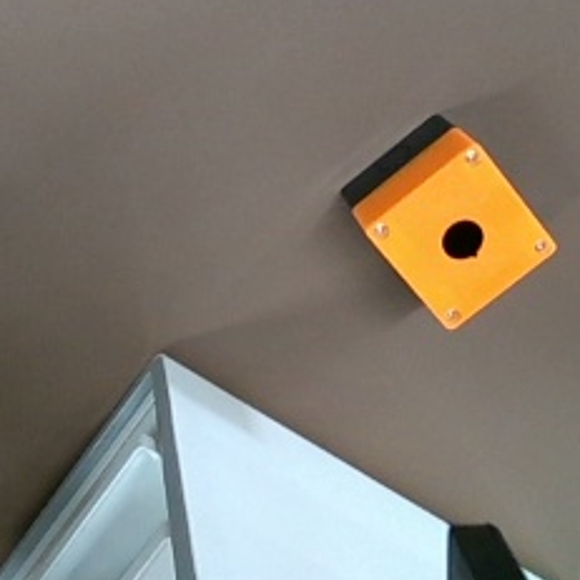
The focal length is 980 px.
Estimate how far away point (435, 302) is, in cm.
50.4
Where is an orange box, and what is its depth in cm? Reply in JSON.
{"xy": [435, 207], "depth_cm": 48.7}
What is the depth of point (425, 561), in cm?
54.0
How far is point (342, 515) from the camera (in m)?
0.519
